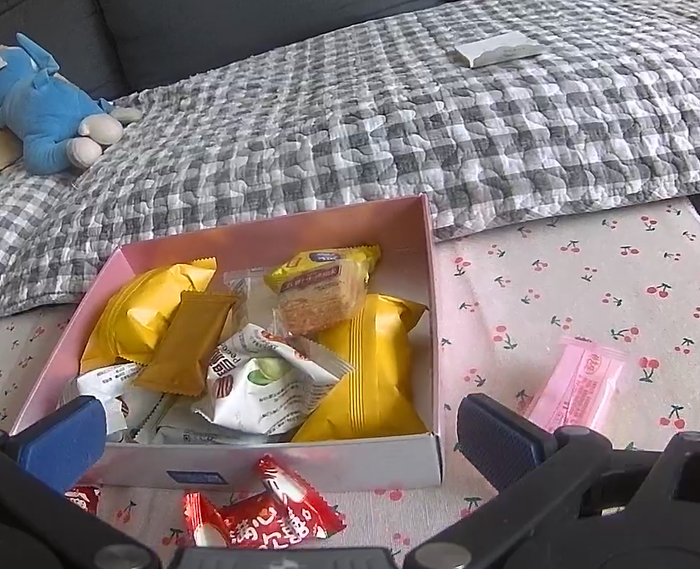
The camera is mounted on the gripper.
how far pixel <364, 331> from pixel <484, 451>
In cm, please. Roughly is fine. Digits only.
17
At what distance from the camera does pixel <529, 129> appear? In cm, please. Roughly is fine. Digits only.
39
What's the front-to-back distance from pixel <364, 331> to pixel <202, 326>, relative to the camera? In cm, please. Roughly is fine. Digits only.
5
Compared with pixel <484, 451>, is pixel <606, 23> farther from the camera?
Yes.
